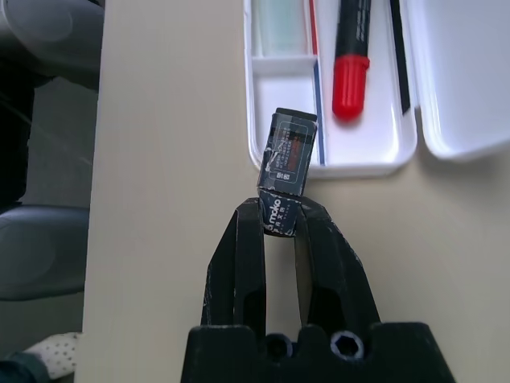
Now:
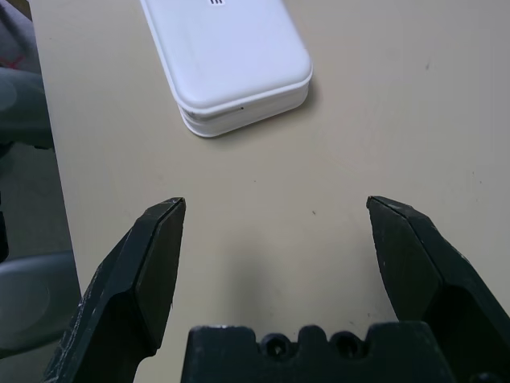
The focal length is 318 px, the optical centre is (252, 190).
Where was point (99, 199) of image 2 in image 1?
[133, 213]
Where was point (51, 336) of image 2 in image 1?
[48, 293]
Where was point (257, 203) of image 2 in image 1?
hidden
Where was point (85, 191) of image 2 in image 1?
[120, 198]
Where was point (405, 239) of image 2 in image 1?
on the gripper
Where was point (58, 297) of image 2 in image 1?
[64, 256]
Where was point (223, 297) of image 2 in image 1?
hidden
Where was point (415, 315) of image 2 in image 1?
on the gripper
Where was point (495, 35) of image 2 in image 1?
out of view
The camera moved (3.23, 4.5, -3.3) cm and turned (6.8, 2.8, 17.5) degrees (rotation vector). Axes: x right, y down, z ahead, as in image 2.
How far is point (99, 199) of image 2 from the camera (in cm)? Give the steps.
In image 1: (133, 213)
Lens distortion: small
With the camera's turn undone = (133, 213) rotated by (-6.8, -2.8, -17.5) degrees = (131, 291)
Shift in y = 291 - 199 = 92 px
Pixels from centre = 291 - 190 = 101 px
Depth = (focal length × move down - pixels from centre × move ahead) / shift = (318 × 4.5 - 101 × (-3.3)) / 92 = (1431 - (-333.3)) / 92 = 1764.3 / 92 = 19.2 cm
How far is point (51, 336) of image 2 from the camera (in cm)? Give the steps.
In image 1: (48, 293)
Lens distortion: small
With the camera's turn undone = (48, 293) rotated by (-6.8, -2.8, -17.5) degrees = (63, 406)
Shift in y = 406 - 336 = 70 px
Pixels from centre = 406 - 190 = 216 px
Depth = (focal length × move down - pixels from centre × move ahead) / shift = (318 × 4.5 - 216 × (-3.3)) / 70 = (1431 - (-712.8)) / 70 = 2143.8 / 70 = 30.6 cm
